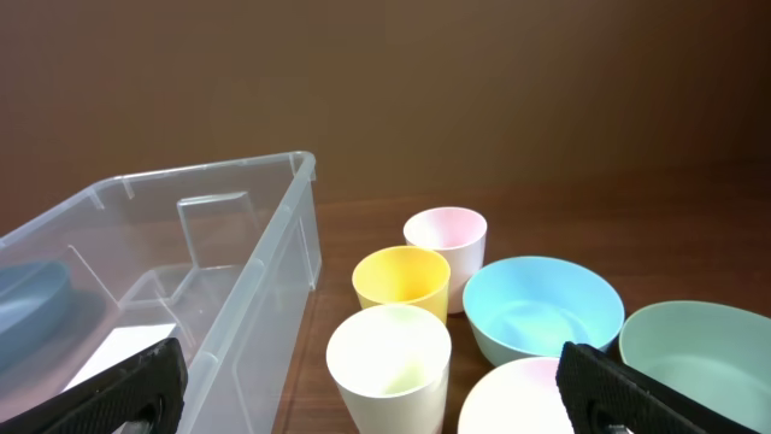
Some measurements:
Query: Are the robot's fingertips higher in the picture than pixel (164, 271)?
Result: no
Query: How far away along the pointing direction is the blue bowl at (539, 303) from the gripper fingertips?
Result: 22.6 cm
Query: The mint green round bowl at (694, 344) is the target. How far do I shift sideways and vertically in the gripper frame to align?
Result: 23.2 cm right, then 13.6 cm down
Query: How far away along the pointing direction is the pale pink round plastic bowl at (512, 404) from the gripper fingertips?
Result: 11.1 cm
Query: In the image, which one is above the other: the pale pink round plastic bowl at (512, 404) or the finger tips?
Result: the finger tips
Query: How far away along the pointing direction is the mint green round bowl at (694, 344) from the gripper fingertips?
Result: 15.3 cm
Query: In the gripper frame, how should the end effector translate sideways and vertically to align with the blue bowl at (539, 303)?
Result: 14.5 cm right, then 15.4 cm down
